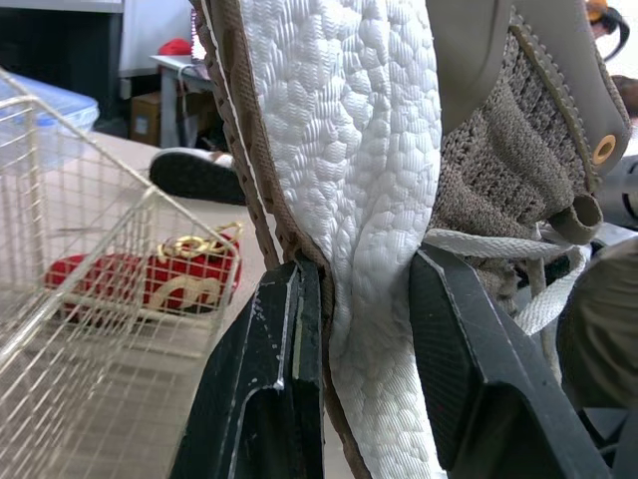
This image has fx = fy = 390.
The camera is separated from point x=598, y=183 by 0.115 metres.
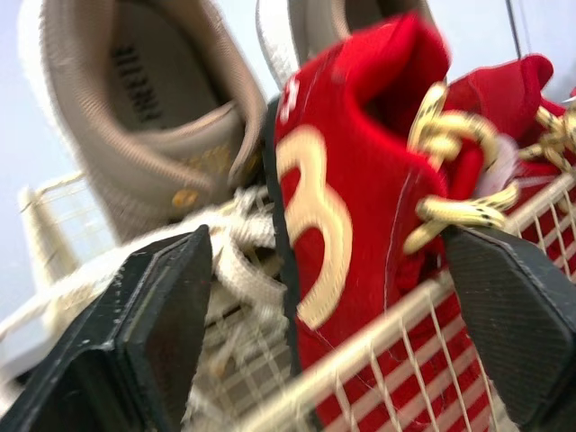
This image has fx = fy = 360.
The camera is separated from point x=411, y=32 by 0.101 metres.
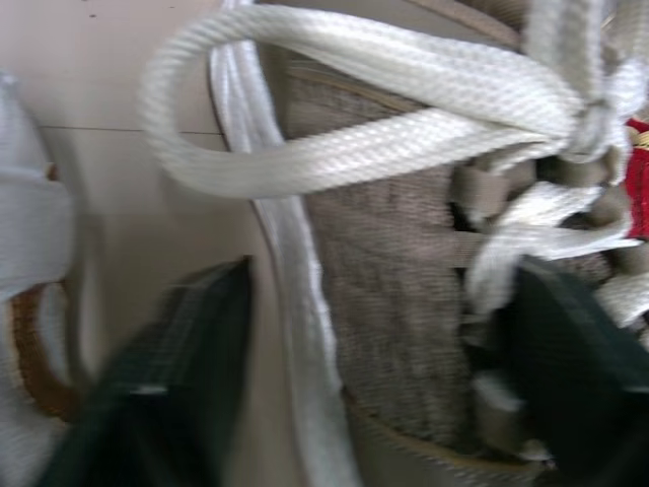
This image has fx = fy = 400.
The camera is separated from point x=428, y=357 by 0.079 metres.
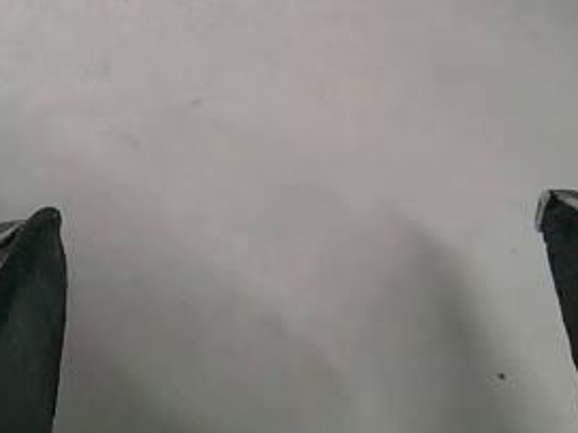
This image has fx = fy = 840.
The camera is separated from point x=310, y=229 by 0.128 metres.
